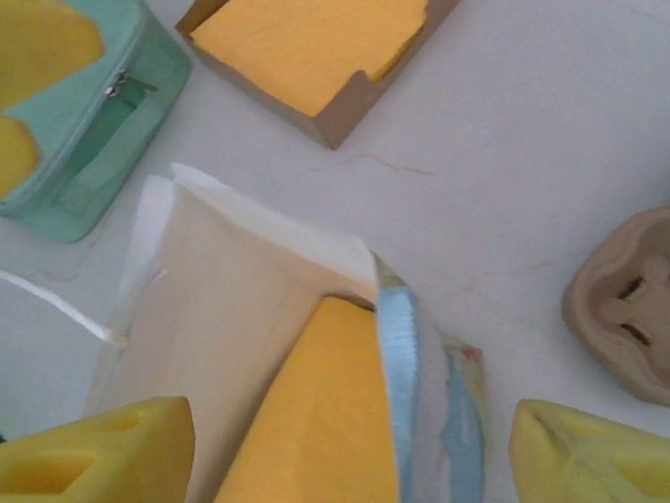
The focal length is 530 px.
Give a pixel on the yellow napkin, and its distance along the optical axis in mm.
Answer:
(321, 450), 284 mm

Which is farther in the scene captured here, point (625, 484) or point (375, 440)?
point (375, 440)

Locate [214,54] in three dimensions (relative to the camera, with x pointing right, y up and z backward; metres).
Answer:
(-0.123, 0.201, -0.531)

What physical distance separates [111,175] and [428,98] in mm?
323

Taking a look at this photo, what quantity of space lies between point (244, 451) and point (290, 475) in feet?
0.104

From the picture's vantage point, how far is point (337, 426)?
0.291 meters

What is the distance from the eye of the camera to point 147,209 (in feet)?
0.716

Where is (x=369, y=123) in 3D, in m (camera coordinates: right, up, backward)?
(0.033, 0.121, -0.495)

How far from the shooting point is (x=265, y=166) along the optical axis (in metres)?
0.516

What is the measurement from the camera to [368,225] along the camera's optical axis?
46.6 centimetres

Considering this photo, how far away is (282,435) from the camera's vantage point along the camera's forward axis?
0.938 ft

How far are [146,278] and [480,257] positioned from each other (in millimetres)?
291

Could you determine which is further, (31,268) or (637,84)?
(31,268)

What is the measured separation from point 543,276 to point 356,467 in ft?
0.725

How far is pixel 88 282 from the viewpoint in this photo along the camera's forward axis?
53.6 cm

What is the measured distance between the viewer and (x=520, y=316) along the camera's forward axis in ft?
1.336

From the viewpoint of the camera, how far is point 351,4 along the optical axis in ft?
1.669

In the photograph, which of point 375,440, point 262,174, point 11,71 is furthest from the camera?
point 262,174
